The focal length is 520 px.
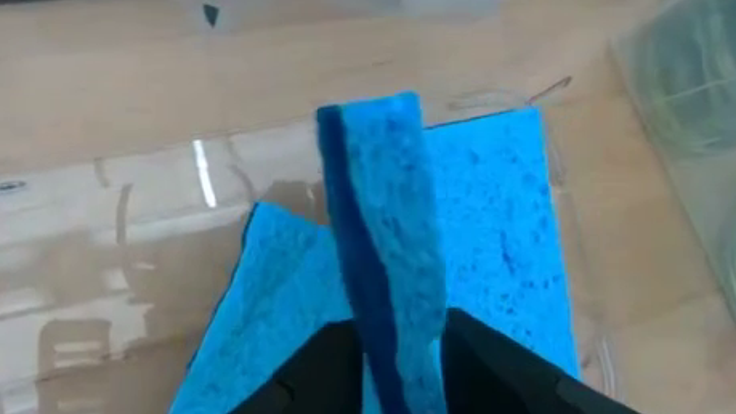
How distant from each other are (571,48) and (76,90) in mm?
182

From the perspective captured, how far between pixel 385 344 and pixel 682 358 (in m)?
0.180

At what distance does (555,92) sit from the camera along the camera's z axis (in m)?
0.210

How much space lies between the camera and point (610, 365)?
203 mm

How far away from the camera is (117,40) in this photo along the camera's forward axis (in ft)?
0.516

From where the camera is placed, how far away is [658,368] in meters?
0.211

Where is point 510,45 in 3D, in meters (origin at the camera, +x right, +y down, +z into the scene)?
(0.055, -0.062, 0.206)

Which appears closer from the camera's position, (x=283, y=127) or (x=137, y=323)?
(x=137, y=323)

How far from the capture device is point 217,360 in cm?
13.5

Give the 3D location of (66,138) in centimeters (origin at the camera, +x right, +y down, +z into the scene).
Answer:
(-8.8, -2.0, 14.8)

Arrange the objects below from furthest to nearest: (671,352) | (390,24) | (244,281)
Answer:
(671,352), (390,24), (244,281)

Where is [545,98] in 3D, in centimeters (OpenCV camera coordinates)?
(6.9, -4.2, 20.8)

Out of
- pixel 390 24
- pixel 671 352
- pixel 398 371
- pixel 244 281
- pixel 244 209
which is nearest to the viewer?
pixel 398 371

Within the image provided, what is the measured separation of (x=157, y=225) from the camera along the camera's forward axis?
0.505ft

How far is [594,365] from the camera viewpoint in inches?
7.89

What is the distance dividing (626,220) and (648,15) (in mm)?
84

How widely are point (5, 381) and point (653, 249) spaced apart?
0.768 ft

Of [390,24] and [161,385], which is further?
[390,24]

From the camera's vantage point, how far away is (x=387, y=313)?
9.3cm

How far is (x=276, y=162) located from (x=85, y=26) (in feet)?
0.228

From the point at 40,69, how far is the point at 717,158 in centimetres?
24.4

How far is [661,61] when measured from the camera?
21.6 centimetres
